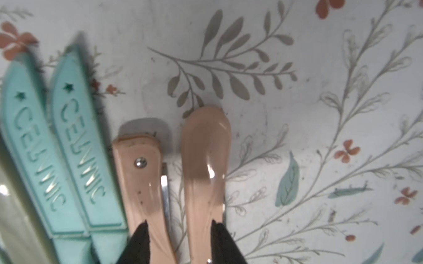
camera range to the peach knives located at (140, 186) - 0.097 metres.
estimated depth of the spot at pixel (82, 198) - 0.096 metres.
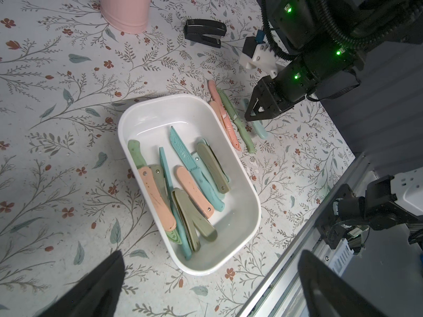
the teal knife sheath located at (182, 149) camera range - 0.332 metres.
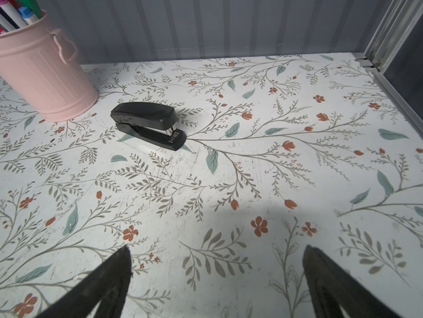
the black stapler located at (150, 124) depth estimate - 0.228 metres.
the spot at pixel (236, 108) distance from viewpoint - 0.281 metres.
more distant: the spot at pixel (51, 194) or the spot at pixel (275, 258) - The spot at pixel (51, 194).
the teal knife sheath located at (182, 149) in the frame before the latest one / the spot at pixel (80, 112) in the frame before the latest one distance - 0.171 metres.
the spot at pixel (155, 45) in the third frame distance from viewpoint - 0.401 metres.
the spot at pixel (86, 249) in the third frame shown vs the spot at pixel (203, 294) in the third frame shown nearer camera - The spot at pixel (203, 294) in the third frame shown.
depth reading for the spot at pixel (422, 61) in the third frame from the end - 0.116 metres.
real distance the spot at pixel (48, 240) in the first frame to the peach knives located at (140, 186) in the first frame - 0.057 metres.
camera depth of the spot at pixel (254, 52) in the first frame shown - 0.094 metres.
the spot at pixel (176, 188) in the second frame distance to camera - 0.277 metres.
